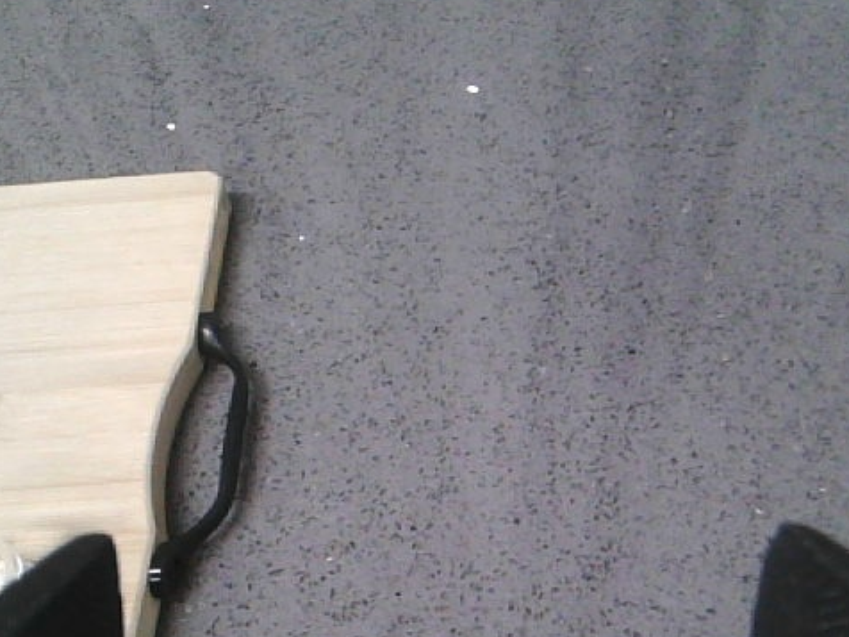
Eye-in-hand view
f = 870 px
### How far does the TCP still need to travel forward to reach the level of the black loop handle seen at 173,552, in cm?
Approx. 14.3 centimetres.

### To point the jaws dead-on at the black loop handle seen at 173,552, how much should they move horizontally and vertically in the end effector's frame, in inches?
You'd move 3.4 inches left and 3.4 inches down.

